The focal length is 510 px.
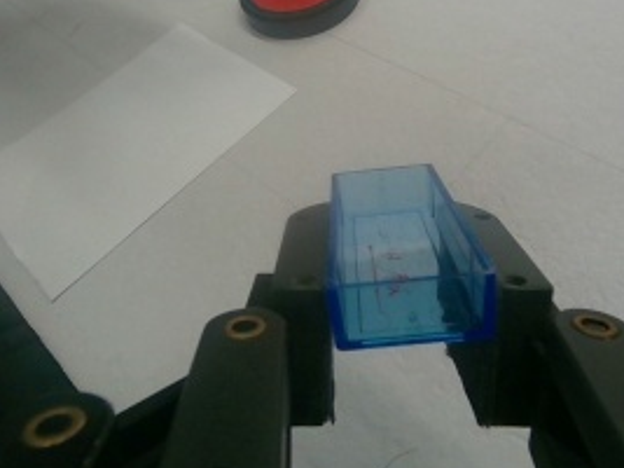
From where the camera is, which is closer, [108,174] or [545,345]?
[545,345]

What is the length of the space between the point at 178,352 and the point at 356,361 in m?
0.068

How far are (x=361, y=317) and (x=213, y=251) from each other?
0.146 meters

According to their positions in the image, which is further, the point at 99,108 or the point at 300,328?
the point at 99,108

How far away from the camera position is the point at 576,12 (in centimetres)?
24.1

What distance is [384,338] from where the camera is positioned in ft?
0.253

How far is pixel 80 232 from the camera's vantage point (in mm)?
237

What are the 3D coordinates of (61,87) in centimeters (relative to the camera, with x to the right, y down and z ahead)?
(-14.3, -8.4, 29.7)

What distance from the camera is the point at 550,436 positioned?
70 millimetres

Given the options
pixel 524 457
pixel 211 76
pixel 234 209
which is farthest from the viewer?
pixel 211 76

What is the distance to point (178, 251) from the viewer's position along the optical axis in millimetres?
220

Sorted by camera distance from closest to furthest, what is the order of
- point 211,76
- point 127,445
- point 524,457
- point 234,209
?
point 127,445, point 524,457, point 234,209, point 211,76

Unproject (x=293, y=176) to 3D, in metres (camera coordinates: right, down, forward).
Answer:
(-0.008, -0.026, 0.227)

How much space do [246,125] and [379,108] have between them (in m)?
0.065

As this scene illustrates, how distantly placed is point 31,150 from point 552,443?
28.3cm

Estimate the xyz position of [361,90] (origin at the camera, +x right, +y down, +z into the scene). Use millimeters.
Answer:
(24, -70, 245)

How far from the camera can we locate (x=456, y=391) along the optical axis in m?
0.165

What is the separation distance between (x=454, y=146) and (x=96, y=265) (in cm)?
16.3

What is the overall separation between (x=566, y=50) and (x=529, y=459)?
0.182 meters

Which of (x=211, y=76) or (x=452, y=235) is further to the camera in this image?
(x=211, y=76)

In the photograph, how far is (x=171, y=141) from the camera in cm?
25.5

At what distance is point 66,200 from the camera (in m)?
0.250

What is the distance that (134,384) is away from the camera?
0.193 meters
